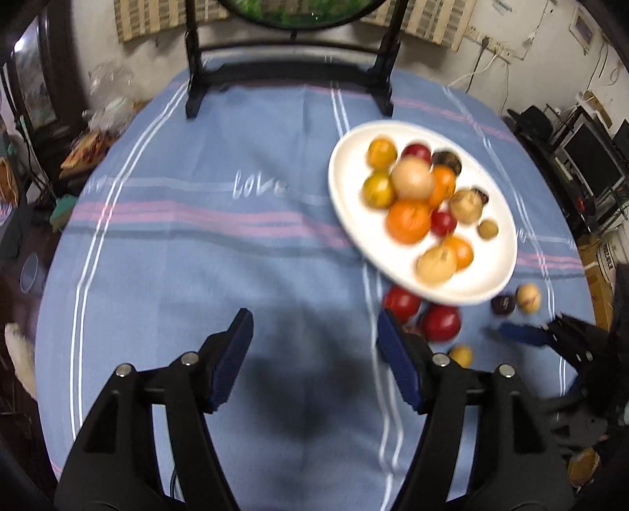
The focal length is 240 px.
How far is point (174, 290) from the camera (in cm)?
18.6
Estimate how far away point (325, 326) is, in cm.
19.2
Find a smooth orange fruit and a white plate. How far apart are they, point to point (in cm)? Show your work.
Smooth orange fruit: at (407, 222), depth ≈ 21.1 cm
White plate: at (479, 282), depth ≈ 21.4 cm
Gap in the image plane ≈ 11.0 cm
Depth gap = 21.4 - 21.1 = 0.3 cm
Distance = √(gap in the image plane² + depth gap²) = √(11.0² + 0.3²) = 11.0 cm
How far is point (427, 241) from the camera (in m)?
0.239
